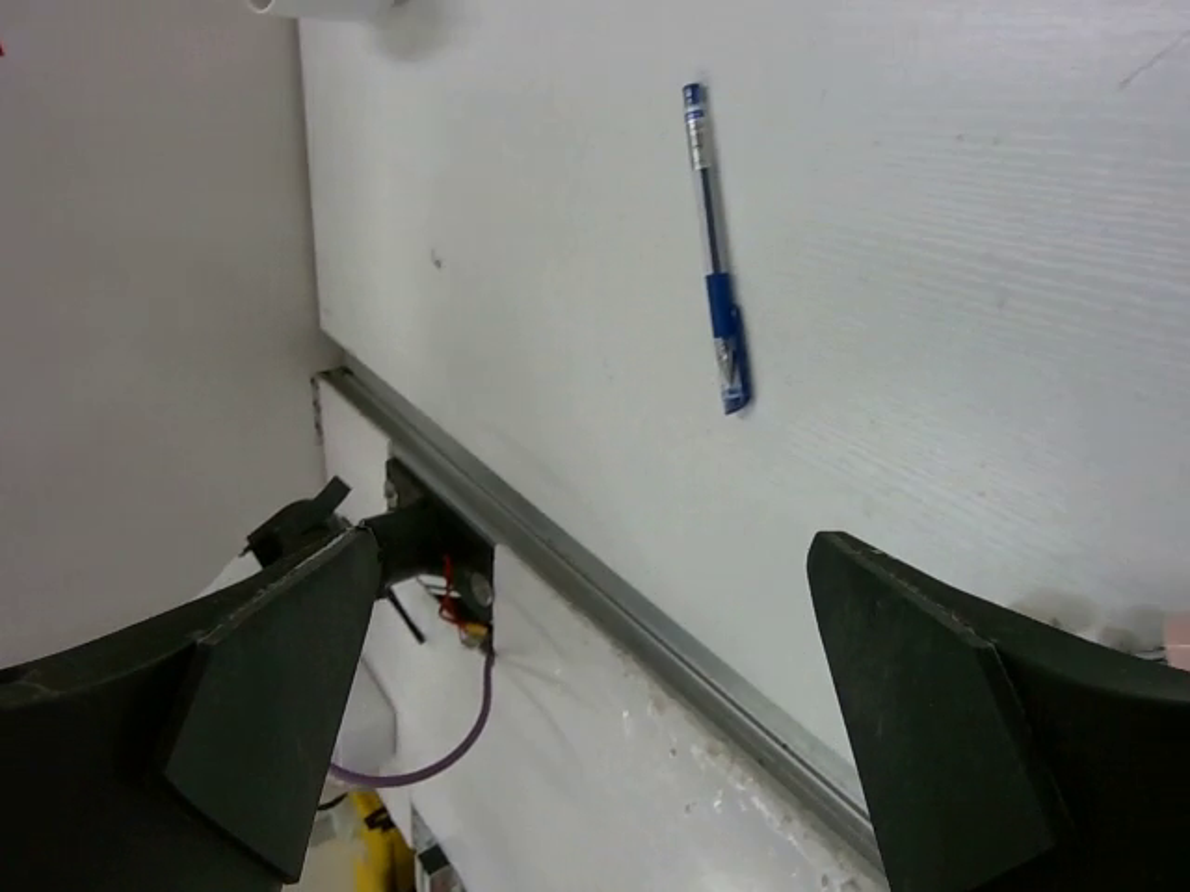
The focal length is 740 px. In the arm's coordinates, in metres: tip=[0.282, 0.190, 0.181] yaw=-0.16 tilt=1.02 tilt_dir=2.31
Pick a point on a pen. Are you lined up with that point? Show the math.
Pen: at (726, 314)
Spot straight below the gripper: (997, 409)
Offset right in the image ≈ -0.119 m
Offset up in the image ≈ 0.022 m
Image right, in the arm's axes = (cos(yaw), sin(yaw)) = (cos(-0.16), sin(-0.16)) = (0.987, -0.159)
Image up, in the arm's axes = (-sin(yaw), cos(yaw)) = (0.159, 0.987)
Move = offset right × image right + offset up × image up = -0.119 × (0.987, -0.159) + 0.022 × (0.159, 0.987) = (-0.114, 0.041) m
Goal = tip + move = (0.282, 0.190) + (-0.114, 0.041) = (0.168, 0.231) m
Length of the move = √((-0.114)² + 0.041²) = 0.121 m
Lined up (within 0.02 m)? 0.121 ≥ 0.02, so no
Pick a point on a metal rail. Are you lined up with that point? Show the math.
Metal rail: at (713, 688)
Spot straight below the gripper: (997, 409)
Offset right in the image ≈ -0.138 m
Offset up in the image ≈ -0.193 m
Image right, in the arm's axes = (cos(yaw), sin(yaw)) = (cos(-0.16), sin(-0.16)) = (0.987, -0.159)
Image up, in the arm's axes = (-sin(yaw), cos(yaw)) = (0.159, 0.987)
Move = offset right × image right + offset up × image up = -0.138 × (0.987, -0.159) + (-0.193) × (0.159, 0.987) = (-0.167, -0.169) m
Goal = tip + move = (0.282, 0.190) + (-0.167, -0.169) = (0.115, 0.021) m
Length of the move = √((-0.167)² + (-0.169)²) = 0.238 m
Lined up (within 0.02 m)? 0.238 ≥ 0.02, so no
